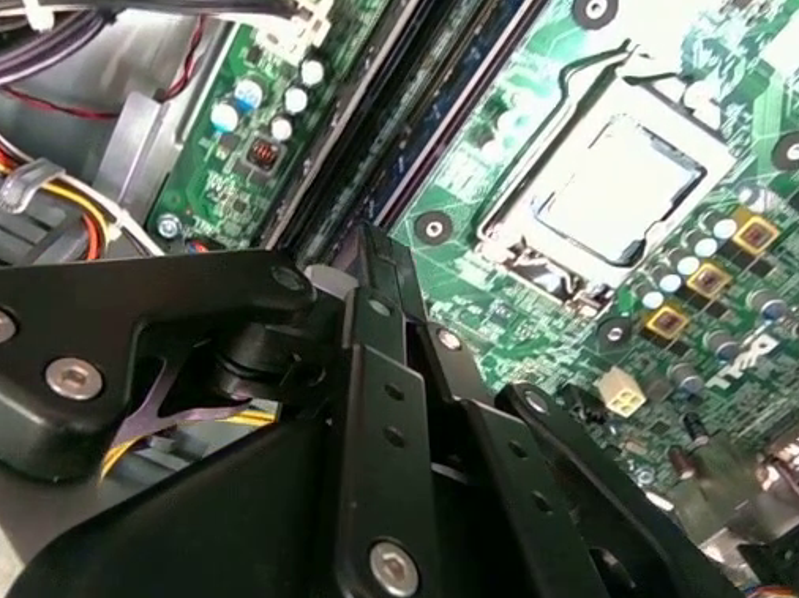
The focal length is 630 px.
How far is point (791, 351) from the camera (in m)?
0.214
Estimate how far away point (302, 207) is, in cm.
18.6
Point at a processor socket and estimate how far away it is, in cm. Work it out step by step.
Pixel: (621, 163)
Endpoints: (530, 140), (679, 224)
Apparent size = sqrt((679 - 530)^2 + (224 - 140)^2) = 171 px
Actual size: about 5.3 cm
Depth = focal length * actual size / apparent size = 630 * 5.3 / 171 = 19.5 cm
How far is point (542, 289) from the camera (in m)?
0.204
